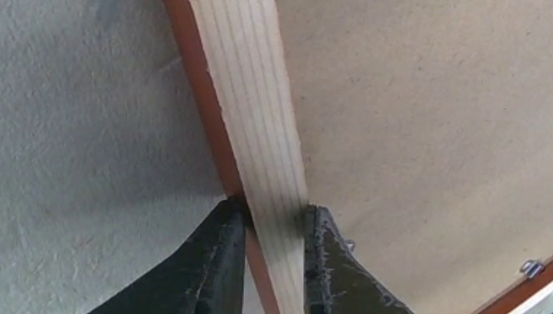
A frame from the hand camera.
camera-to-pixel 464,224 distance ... 22.8 cm.
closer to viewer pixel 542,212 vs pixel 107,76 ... Pixel 107,76.
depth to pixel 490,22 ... 15.5 cm.
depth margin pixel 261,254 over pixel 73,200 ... 2.5 cm.
